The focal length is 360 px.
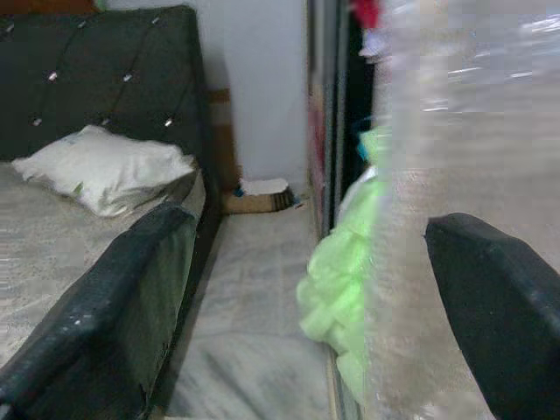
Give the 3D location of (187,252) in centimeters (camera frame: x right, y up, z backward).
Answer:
(-2.5, -1.3, -9.5)

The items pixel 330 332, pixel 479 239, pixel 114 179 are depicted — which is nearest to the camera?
pixel 479 239

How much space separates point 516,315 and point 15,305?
0.890m

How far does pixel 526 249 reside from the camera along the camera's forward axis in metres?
0.072

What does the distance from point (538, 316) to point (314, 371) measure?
105.3cm

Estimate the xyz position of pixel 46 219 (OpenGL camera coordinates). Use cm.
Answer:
(-68.3, -4.1, -103.3)

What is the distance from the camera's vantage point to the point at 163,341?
0.078 meters

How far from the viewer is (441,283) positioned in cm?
9.4

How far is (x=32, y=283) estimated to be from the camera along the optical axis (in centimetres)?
77.5

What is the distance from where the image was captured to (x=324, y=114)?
104.4 centimetres

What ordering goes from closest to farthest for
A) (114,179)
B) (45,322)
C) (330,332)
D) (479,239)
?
(45,322) → (479,239) → (330,332) → (114,179)

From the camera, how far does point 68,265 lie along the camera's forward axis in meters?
0.826

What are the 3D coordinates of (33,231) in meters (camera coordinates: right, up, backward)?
(-0.679, -0.073, -0.972)

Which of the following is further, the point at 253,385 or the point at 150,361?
the point at 253,385

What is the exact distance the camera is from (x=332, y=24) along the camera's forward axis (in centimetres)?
92.0

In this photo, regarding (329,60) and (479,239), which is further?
(329,60)

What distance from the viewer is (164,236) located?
0.253ft

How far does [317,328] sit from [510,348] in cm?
87.0

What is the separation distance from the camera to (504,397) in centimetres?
7.0

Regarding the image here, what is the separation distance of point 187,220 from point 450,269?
0.069 meters

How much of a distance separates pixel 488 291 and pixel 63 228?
1.112 meters

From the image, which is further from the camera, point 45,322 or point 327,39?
point 327,39

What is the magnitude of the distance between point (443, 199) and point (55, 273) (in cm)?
88.9
